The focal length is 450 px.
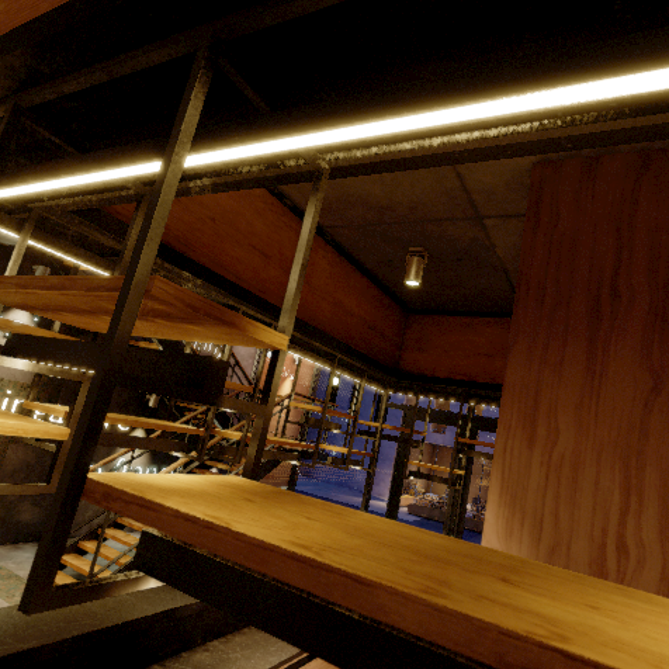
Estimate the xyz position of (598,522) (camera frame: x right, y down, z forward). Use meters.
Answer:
(1.25, 0.89, 2.00)

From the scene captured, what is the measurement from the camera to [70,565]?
259 inches

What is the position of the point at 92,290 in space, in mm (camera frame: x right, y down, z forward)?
(-526, -95, 1046)

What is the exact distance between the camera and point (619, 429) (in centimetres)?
206

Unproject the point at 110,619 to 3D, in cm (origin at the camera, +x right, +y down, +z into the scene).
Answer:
(-157, 202, 329)

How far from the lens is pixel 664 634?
0.51m

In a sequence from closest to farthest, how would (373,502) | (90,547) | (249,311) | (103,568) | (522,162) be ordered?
(522,162), (249,311), (103,568), (90,547), (373,502)

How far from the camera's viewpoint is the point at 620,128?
1003mm

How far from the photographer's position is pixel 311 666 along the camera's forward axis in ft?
13.9

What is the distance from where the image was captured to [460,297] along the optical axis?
526 centimetres

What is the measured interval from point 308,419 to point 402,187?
2652 millimetres

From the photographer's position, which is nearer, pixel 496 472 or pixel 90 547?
pixel 496 472

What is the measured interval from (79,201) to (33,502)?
7814 millimetres

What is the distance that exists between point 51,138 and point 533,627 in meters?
1.93

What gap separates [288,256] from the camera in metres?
4.03

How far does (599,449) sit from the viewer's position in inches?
81.9

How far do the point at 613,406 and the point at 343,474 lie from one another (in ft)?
91.8

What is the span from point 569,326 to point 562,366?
221 mm

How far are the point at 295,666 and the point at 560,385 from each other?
3.60m

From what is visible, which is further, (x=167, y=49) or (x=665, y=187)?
(x=665, y=187)

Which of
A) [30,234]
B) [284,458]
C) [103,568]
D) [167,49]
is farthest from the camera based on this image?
[103,568]

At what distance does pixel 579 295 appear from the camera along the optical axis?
2338mm

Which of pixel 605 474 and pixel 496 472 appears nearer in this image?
pixel 605 474
